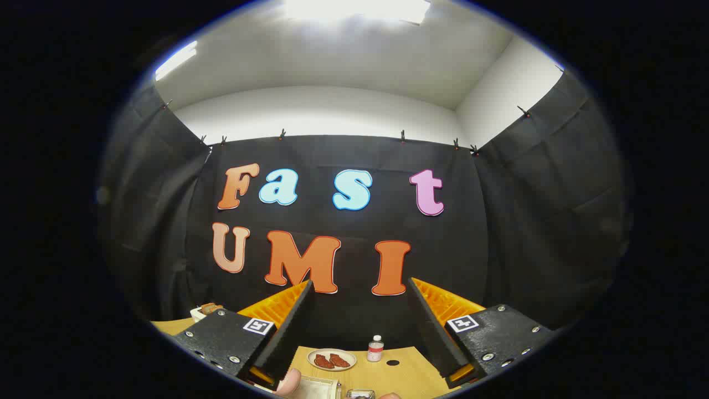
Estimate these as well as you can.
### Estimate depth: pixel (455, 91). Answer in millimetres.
1586 mm

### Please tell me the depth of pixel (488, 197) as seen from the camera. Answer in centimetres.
85.4 cm

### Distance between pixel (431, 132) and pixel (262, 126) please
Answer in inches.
65.2 in

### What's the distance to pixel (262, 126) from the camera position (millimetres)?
1380 mm

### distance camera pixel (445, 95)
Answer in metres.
1.694 m

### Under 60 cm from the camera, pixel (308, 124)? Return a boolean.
false

